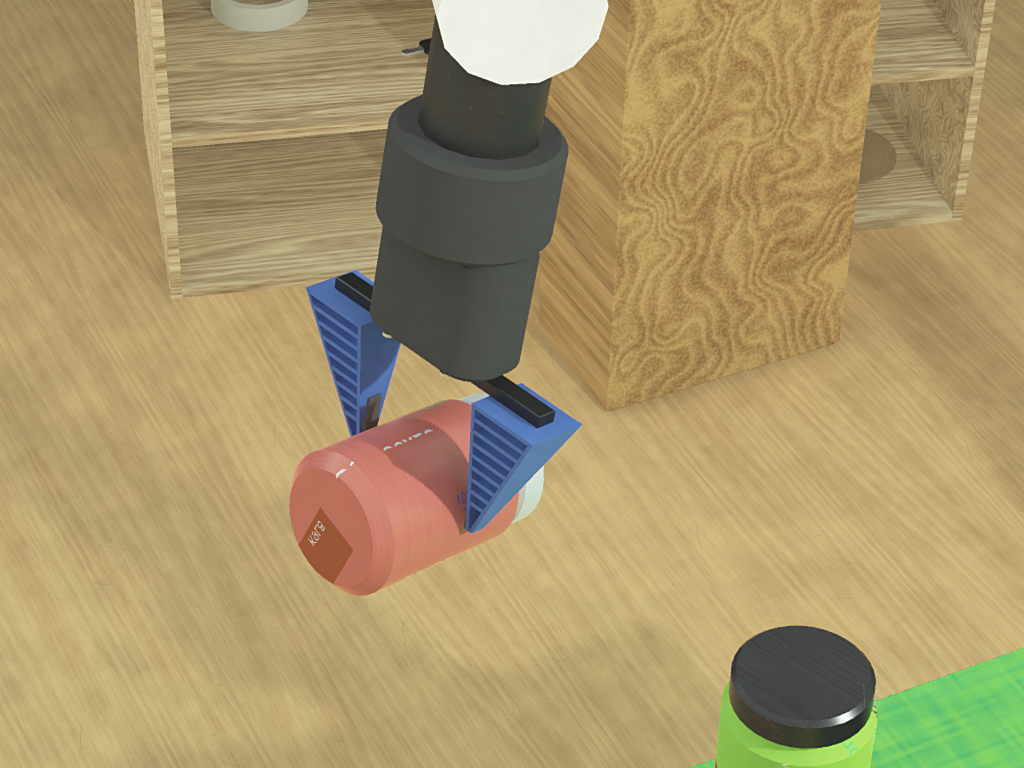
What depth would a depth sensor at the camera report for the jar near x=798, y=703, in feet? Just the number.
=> 3.3
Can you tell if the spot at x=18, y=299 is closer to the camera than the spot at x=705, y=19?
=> No
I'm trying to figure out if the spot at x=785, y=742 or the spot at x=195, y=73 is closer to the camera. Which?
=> spot at x=785, y=742
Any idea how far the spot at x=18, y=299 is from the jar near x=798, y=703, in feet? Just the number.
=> 5.1
